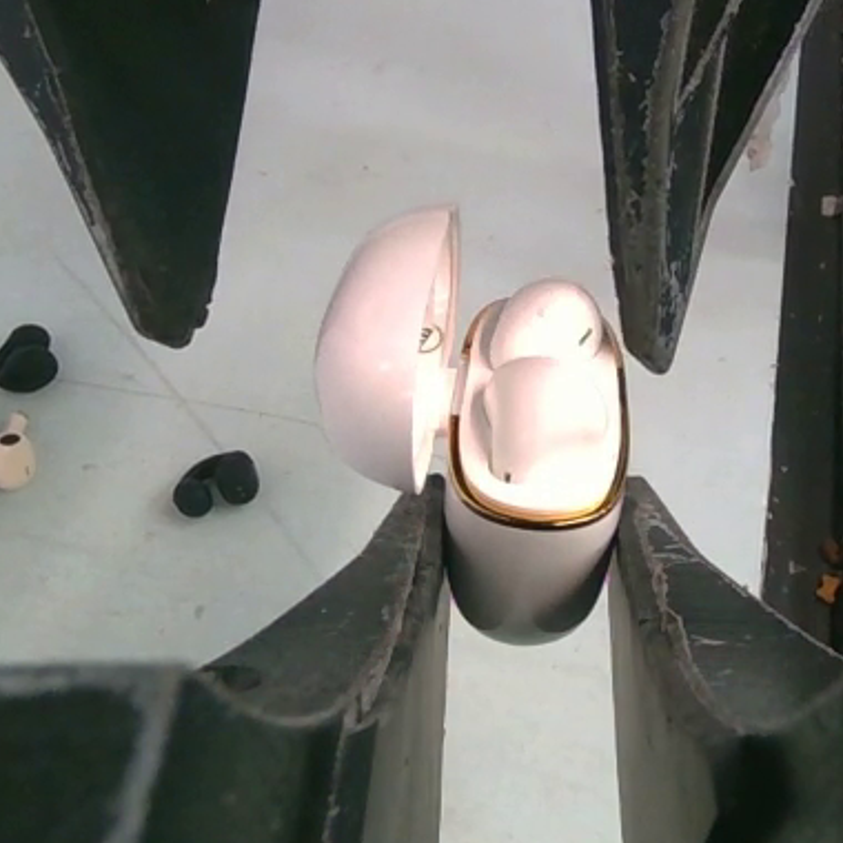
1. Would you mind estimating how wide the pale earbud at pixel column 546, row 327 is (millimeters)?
About 14 mm
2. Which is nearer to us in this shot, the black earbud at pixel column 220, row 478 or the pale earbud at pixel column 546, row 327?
The pale earbud
